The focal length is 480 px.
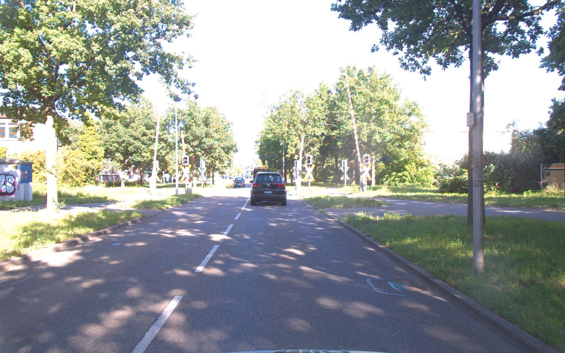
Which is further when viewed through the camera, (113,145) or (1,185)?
(113,145)

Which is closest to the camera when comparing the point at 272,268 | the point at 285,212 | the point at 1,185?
the point at 272,268

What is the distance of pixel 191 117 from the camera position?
172ft

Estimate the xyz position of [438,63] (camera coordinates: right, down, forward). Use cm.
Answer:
(376, -259, 1179)

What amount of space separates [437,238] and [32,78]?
1276 cm

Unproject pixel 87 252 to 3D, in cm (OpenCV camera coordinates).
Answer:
(-424, 160, 1007)

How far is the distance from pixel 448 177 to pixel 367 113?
2482 cm

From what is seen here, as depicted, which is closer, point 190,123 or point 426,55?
point 426,55

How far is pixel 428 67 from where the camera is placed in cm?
1207

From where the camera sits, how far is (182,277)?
23.7 feet

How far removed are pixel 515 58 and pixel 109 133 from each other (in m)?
58.2

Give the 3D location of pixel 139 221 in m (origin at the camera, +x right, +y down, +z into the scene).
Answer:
(-5.31, 1.63, 17.01)

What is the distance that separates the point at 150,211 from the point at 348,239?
40.2 feet

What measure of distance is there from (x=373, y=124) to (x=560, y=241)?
132 ft

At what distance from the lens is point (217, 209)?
21.3 meters

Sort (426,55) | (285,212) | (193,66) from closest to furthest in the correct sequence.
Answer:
(426,55)
(193,66)
(285,212)

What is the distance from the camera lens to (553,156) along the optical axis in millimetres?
26961

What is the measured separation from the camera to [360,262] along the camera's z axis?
848 centimetres

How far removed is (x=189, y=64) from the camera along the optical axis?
18.4 meters

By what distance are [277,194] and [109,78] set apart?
30.6ft

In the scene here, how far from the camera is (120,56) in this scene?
15567 millimetres

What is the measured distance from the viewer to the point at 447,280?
6.76m

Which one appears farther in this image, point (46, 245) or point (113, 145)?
point (113, 145)
